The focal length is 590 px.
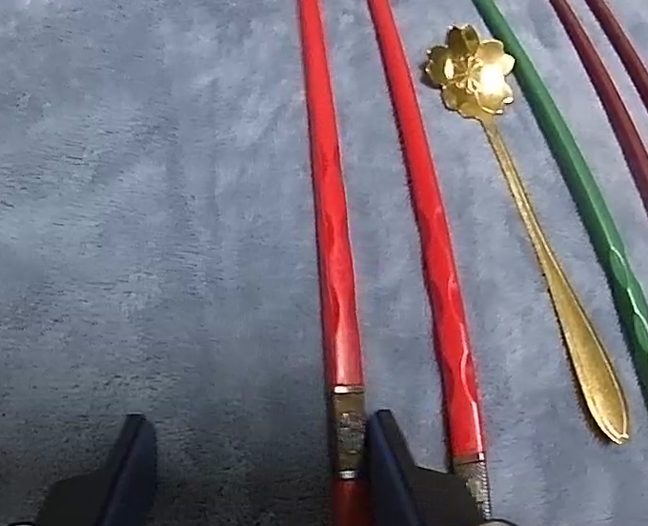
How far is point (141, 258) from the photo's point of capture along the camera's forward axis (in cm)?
13.1

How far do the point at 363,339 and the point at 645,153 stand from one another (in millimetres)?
114

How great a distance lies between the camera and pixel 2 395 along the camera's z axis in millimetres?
114

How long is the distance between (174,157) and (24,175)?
0.130 ft

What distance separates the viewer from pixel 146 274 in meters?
0.130

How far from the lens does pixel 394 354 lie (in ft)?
0.433

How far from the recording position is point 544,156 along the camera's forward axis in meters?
0.161

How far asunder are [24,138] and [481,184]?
12.3cm

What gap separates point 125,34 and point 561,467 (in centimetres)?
16.6

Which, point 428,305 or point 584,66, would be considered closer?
point 428,305

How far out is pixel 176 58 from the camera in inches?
6.06

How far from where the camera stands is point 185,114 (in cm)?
14.7

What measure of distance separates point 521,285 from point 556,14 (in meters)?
0.111

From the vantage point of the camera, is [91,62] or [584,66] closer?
[91,62]

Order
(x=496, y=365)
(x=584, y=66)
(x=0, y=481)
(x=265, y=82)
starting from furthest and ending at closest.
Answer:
(x=584, y=66) > (x=265, y=82) > (x=496, y=365) > (x=0, y=481)

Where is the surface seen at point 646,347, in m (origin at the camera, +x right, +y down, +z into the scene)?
(0.087, 0.022, 0.139)

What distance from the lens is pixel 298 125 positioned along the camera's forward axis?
0.151 metres

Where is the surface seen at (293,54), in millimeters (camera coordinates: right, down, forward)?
(-8, -59, 160)

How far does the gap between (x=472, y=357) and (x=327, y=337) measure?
3.5 centimetres

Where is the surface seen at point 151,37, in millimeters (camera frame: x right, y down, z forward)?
(-49, -66, 156)

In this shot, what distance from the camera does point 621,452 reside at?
131 mm

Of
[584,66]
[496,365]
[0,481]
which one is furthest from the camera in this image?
[584,66]

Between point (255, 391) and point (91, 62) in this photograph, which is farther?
point (91, 62)
